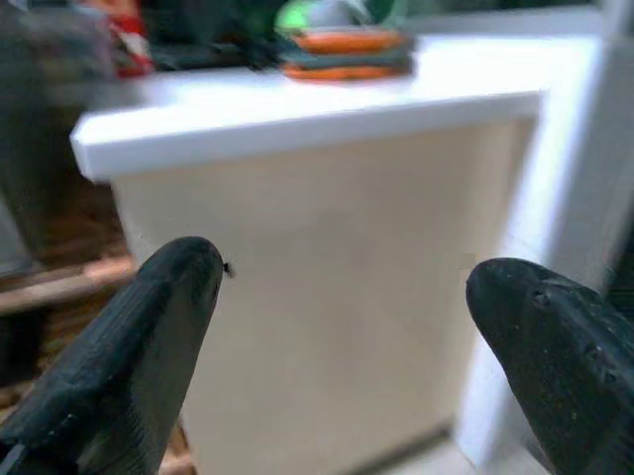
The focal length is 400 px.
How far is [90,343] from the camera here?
0.198ft

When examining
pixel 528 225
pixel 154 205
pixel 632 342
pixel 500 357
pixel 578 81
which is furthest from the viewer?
pixel 528 225

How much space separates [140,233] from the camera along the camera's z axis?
416 millimetres

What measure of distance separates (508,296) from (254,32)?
94.4 cm

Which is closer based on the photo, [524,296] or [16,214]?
[524,296]

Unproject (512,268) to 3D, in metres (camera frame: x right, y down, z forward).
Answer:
(0.042, 0.008, 0.086)

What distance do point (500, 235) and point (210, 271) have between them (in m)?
0.62

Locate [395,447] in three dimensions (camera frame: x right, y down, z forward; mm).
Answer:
(160, 442, 813)

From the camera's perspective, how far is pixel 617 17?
48.2 centimetres

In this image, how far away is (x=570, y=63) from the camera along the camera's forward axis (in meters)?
0.51

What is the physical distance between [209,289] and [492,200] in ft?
1.89

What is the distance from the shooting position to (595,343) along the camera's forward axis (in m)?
0.06

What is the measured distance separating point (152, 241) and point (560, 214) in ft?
1.77

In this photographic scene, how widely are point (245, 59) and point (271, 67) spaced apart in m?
0.09

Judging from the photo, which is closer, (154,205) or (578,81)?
(154,205)

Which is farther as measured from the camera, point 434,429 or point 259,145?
point 434,429

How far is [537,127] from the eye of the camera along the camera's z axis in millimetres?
545

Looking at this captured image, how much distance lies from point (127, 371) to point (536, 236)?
653mm

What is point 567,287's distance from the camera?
7.4 cm

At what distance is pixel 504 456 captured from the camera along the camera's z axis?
85.0 centimetres

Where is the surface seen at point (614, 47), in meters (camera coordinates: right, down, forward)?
(0.357, -0.220, 0.481)

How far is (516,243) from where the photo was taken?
2.059ft

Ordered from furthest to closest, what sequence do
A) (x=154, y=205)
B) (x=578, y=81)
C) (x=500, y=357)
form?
(x=578, y=81)
(x=154, y=205)
(x=500, y=357)
